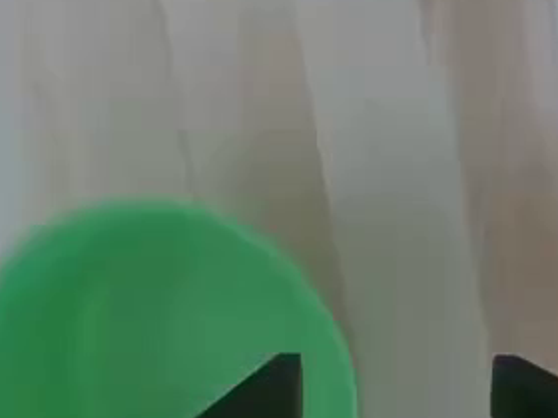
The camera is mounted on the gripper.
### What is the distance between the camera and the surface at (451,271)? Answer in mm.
203 mm from the camera.

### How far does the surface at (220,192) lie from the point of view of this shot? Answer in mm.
I'd estimate 219 mm.

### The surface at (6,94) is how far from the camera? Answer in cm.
It's 23.6 cm away.

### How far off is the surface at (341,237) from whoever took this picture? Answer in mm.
About 211 mm from the camera.

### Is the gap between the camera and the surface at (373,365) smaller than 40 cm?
yep

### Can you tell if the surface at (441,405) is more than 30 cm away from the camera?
nope

